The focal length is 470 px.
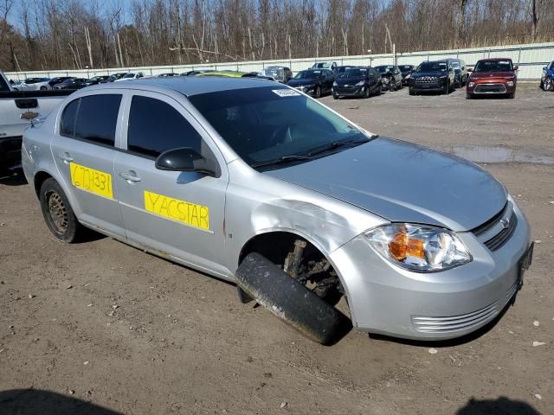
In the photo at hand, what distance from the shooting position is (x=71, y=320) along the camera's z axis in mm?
3592

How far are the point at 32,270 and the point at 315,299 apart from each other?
3.00 m

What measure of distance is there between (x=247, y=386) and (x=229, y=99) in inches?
86.3

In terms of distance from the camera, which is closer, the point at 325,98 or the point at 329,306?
the point at 329,306

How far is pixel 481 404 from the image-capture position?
102 inches

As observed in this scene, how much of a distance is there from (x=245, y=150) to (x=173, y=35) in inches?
2889

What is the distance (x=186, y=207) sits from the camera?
138 inches

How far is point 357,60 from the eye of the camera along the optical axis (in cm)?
4366

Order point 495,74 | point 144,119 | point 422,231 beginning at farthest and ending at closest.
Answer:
1. point 495,74
2. point 144,119
3. point 422,231

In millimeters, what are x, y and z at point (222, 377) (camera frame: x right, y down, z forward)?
(-336, 1040, 2891)

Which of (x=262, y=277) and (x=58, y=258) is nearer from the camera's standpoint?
(x=262, y=277)

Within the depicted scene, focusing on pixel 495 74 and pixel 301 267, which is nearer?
pixel 301 267

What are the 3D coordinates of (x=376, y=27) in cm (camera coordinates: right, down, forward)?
(1355, -2446, 6406)

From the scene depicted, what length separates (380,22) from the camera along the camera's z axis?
63500mm

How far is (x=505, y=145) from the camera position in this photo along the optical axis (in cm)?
954

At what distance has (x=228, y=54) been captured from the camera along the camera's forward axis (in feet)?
219

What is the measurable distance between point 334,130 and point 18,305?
3.00m

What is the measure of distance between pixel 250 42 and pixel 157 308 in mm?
67065

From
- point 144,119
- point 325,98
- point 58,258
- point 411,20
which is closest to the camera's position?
point 144,119

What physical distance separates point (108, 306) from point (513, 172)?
6205 millimetres

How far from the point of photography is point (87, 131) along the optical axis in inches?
174

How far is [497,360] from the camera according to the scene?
2912 millimetres

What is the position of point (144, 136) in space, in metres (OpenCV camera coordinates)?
(-1.07, -0.58, 3.85)
